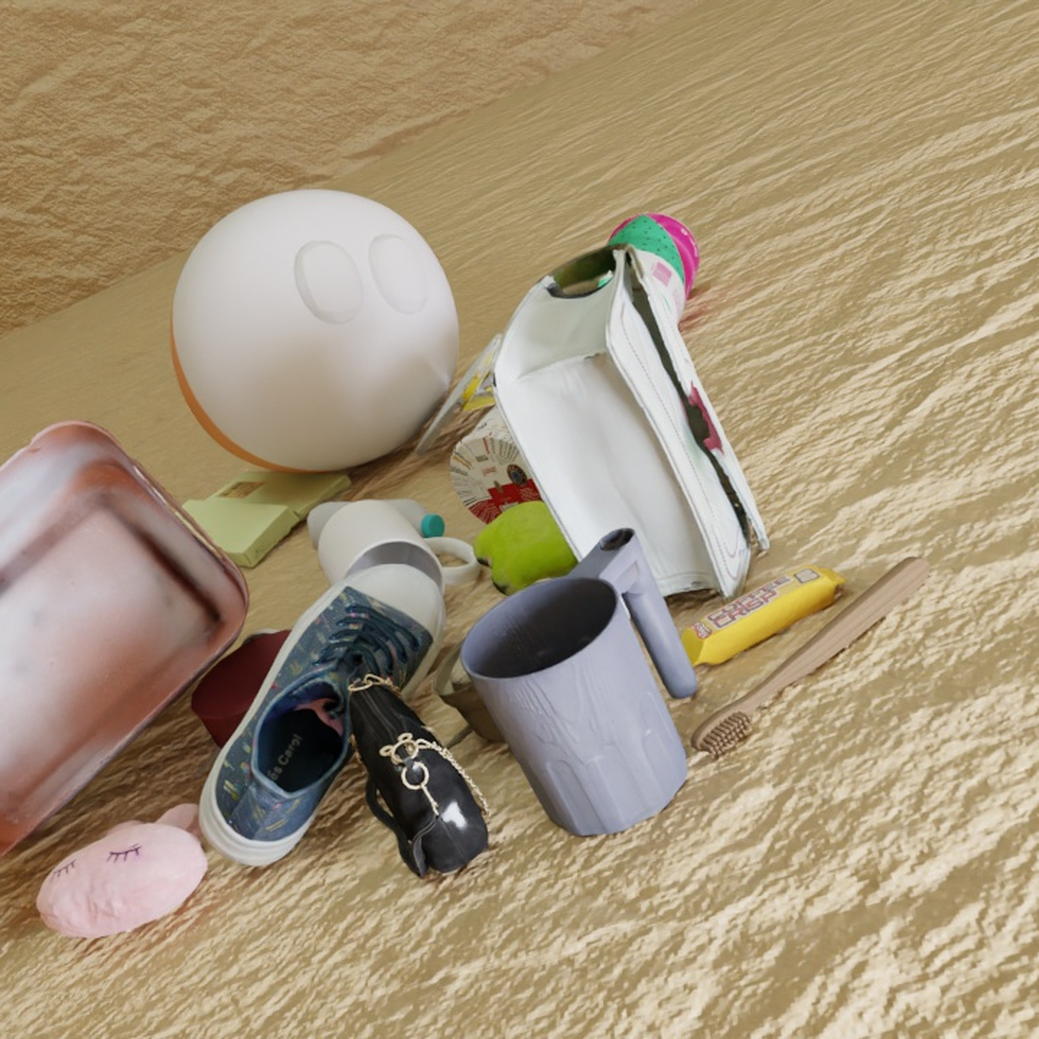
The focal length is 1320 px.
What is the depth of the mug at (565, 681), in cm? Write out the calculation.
Opposite edges: (534, 584), (660, 811)
True span across the line of sight ≈ 13.2 cm
Apparent span = √((660 − 534)² + (811 − 584)²) = 260 px
Distance = focal length × true span ÷ apparent span = 1320 × 13.2 ÷ 260 = 67.0 cm
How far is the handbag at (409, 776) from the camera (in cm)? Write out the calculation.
Opposite edges: (350, 685), (467, 865)
True span across the line of sight ≈ 11.5 cm
Apparent span = √((467 − 350)² + (865 − 685)²) = 215 px
Distance = focal length × true span ÷ apparent span = 1320 × 11.5 ÷ 215 = 70.6 cm
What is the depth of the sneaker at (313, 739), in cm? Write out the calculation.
Opposite edges: (418, 570), (212, 846)
True span across the line of sight ≈ 20.8 cm
Apparent span = √((418 − 212)² + (846 − 570)²) = 344 px
Distance = focal length × true span ÷ apparent span = 1320 × 20.8 ÷ 344 = 79.8 cm
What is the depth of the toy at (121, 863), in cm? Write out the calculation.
Opposite edges: (38, 911), (202, 848)
True span across the line of sight ≈ 10.5 cm
Apparent span = √((202 − 38)² + (911 − 848)²) = 176 px
Distance = focal length × true span ÷ apparent span = 1320 × 10.5 ÷ 176 = 78.8 cm
